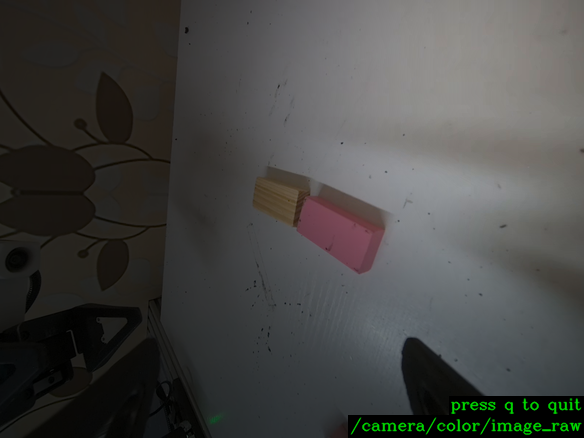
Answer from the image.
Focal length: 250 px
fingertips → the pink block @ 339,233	89 millimetres
